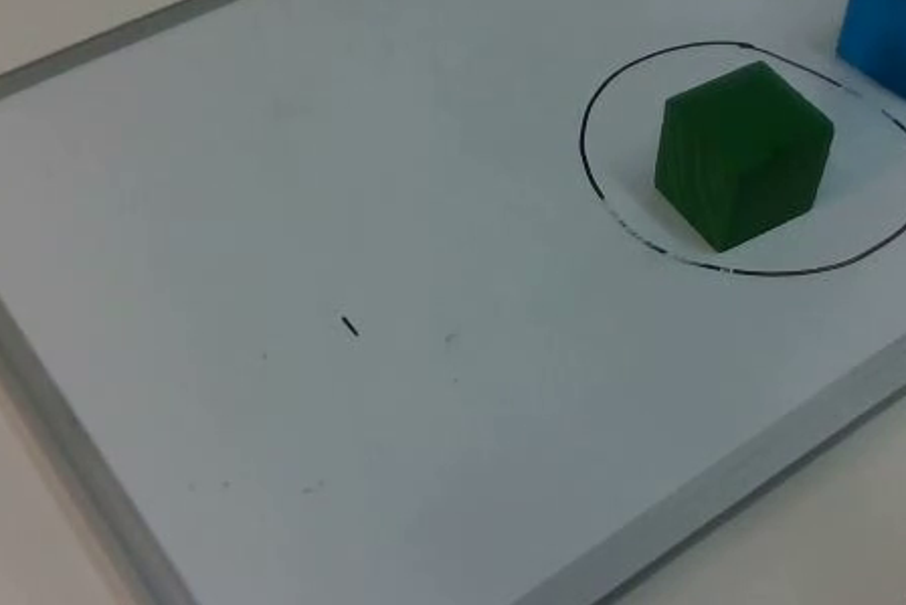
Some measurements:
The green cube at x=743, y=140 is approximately 2.9 inches in width.
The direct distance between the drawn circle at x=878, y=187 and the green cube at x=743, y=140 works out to 3.5 inches.
